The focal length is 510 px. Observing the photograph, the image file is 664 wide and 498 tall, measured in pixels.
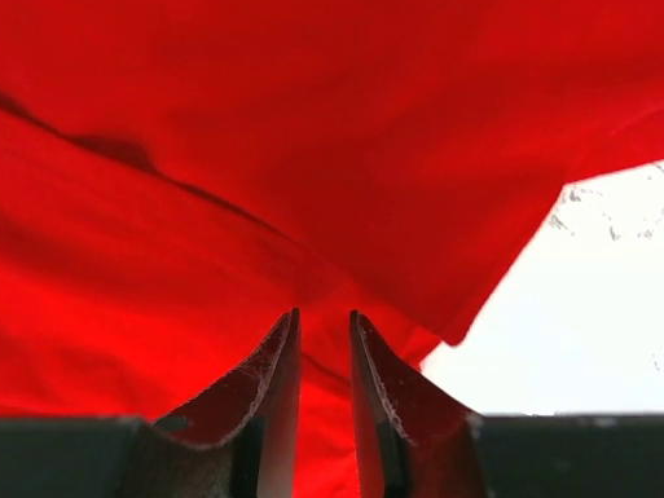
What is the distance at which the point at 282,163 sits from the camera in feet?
0.417

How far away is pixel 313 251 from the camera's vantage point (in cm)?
13.8

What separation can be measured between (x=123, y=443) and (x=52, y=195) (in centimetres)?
13.1

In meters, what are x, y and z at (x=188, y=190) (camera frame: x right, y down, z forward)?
(-0.039, -0.016, 0.136)

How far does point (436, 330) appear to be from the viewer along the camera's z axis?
14.5cm

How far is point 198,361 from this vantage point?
18.4 centimetres

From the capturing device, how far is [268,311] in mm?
162

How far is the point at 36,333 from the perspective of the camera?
0.184 meters

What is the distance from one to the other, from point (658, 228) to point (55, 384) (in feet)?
0.701

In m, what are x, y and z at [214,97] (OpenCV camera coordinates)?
(-0.028, -0.037, 0.122)

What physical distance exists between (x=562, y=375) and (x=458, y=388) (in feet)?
0.117

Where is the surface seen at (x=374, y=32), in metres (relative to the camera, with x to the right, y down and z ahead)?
(0.009, -0.046, 0.108)

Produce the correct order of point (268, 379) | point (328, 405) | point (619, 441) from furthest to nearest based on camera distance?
point (328, 405) → point (268, 379) → point (619, 441)

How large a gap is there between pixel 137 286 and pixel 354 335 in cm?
7.4

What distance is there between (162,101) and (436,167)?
69 millimetres

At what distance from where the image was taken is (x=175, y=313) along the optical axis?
0.542 ft

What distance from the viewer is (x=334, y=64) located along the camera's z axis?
113 mm

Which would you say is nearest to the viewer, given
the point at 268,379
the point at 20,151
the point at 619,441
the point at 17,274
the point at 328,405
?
the point at 619,441

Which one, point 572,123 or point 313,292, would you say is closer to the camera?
point 572,123

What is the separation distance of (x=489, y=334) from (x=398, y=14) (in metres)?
0.105

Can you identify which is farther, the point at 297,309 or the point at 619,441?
the point at 297,309

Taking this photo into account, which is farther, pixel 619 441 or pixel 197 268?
pixel 197 268

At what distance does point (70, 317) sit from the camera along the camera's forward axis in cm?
17.2
